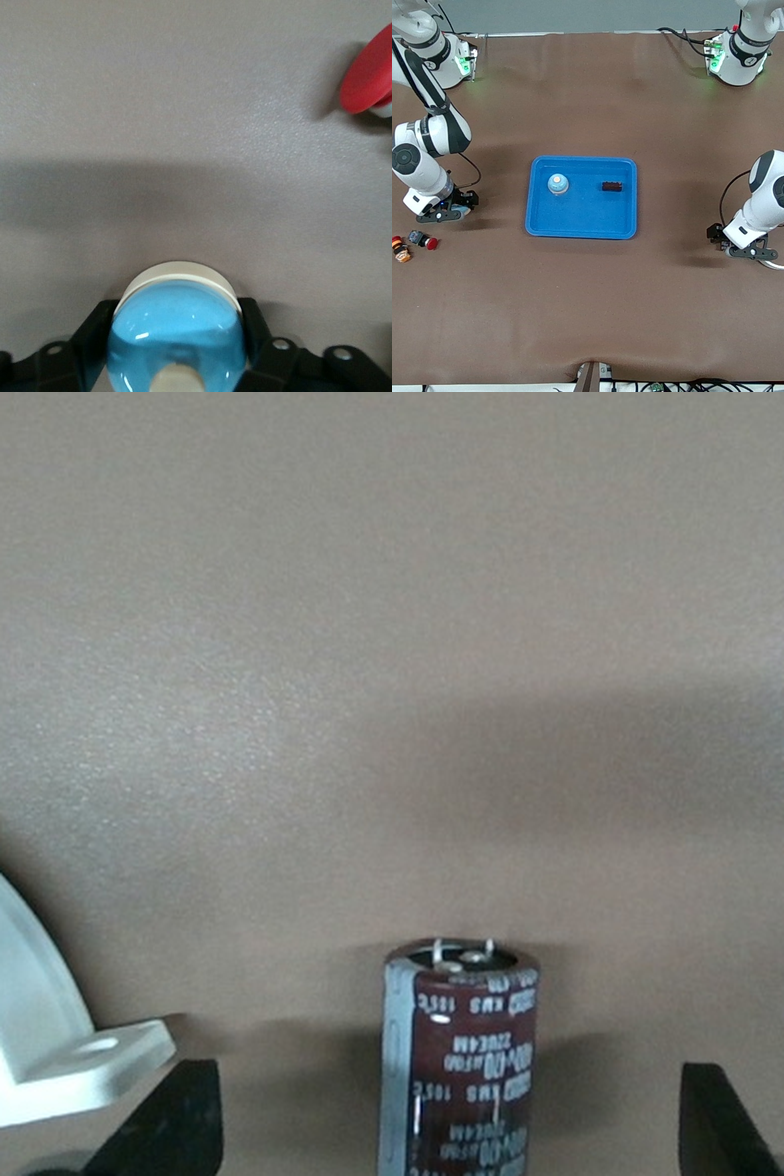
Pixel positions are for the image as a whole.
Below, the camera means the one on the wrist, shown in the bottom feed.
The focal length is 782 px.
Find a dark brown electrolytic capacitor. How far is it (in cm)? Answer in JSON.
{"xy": [459, 1087], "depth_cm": 13.9}
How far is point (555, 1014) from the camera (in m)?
0.168
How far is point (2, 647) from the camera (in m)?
0.160
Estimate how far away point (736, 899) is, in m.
0.166
